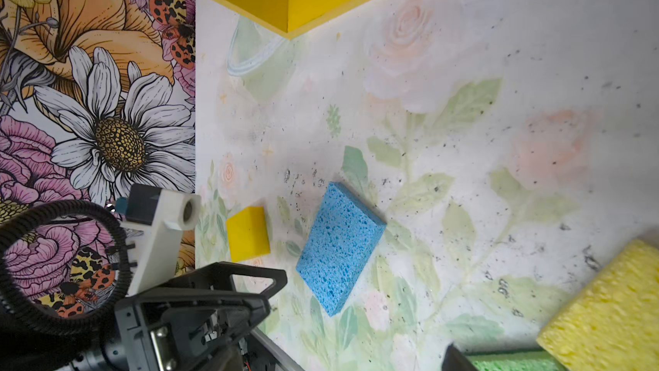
The axial distance from the jaws to the yellow sponge at column 639, row 329 is 3.0 centimeters.
Relative to the end effector, the yellow sponge at column 639, row 329 falls on the right.
